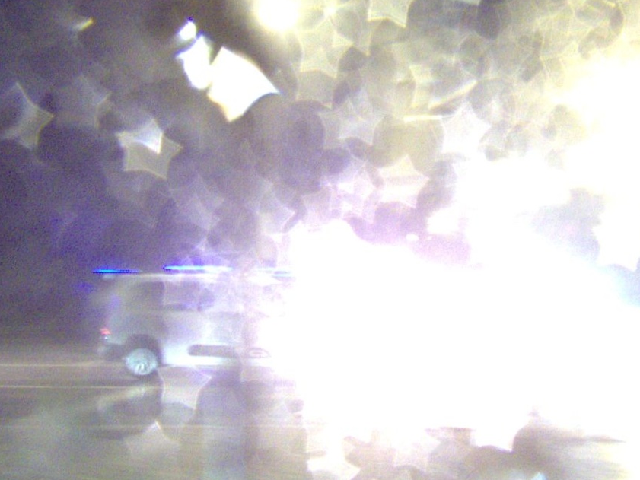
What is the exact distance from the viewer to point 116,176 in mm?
44659

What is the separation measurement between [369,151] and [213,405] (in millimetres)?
7948

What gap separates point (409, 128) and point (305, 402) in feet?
17.8

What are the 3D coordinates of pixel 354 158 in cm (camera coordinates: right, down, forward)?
(29, -65, 634)

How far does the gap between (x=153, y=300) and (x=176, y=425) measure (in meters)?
2.13

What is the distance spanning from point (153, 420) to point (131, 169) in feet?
105

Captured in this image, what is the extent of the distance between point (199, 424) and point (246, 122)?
9630 mm

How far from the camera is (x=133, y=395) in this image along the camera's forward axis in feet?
43.4

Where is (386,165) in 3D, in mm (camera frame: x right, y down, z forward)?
(556, -587, 6220)

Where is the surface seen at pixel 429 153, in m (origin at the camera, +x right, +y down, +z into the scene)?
(0.92, -0.70, 6.31)

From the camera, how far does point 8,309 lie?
41.1 meters

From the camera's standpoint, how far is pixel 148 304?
44.2ft

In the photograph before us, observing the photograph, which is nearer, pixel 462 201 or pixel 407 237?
pixel 407 237

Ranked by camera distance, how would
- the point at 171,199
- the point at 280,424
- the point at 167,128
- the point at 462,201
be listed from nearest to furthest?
the point at 167,128, the point at 280,424, the point at 462,201, the point at 171,199

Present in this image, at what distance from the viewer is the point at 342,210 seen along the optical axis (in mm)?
33531

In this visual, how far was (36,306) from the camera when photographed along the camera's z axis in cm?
4323

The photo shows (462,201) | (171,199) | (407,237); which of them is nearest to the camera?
(407,237)

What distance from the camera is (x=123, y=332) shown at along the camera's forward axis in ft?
44.0

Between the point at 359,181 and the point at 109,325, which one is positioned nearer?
the point at 359,181

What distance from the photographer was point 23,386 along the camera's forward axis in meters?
13.4

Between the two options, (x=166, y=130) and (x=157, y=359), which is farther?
(x=157, y=359)

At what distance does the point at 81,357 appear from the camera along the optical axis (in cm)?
1357

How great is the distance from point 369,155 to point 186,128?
216cm
